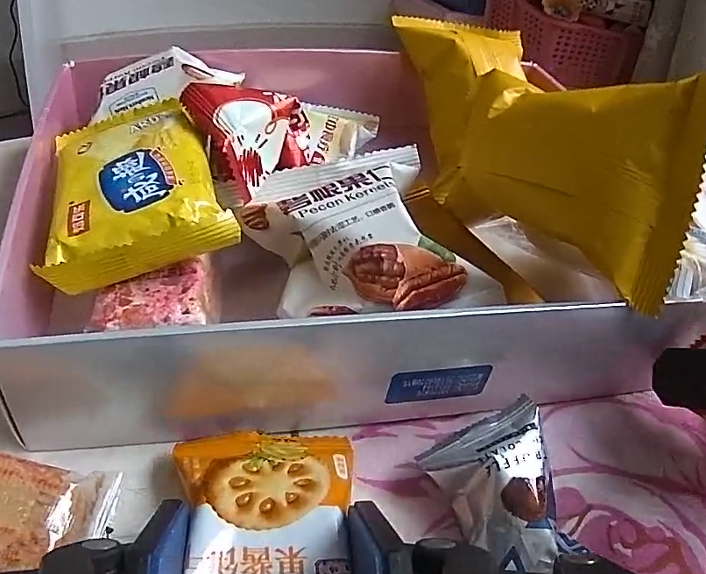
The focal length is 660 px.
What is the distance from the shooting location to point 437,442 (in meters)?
0.198

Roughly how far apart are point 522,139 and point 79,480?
179 millimetres

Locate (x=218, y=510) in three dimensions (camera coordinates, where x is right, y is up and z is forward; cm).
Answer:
(-3.1, -5.2, 14.3)

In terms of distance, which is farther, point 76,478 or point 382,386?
point 382,386

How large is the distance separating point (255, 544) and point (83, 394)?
0.065 metres

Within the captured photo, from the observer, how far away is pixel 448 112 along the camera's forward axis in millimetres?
305

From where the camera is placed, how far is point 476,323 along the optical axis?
177 millimetres

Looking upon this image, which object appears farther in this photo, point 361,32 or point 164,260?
point 361,32

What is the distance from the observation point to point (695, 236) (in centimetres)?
20.8

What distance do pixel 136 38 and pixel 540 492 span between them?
1116 millimetres

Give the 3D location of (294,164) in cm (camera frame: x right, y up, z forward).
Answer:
(-2.1, 4.6, 24.1)

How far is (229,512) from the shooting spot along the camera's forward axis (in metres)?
0.143

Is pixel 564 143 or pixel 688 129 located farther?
pixel 564 143

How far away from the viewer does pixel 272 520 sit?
0.464 feet

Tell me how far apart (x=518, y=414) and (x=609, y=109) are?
3.92 inches

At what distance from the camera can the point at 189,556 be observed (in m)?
0.129

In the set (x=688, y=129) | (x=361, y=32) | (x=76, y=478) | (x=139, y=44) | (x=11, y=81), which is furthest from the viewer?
(x=361, y=32)

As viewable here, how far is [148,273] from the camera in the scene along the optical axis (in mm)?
199

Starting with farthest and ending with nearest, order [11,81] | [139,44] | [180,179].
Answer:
[139,44]
[11,81]
[180,179]

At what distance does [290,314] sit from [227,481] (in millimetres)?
68

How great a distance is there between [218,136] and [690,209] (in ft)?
0.508

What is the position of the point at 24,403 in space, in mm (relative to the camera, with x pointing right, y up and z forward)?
(-89, -30, 160)

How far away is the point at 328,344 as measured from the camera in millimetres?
170
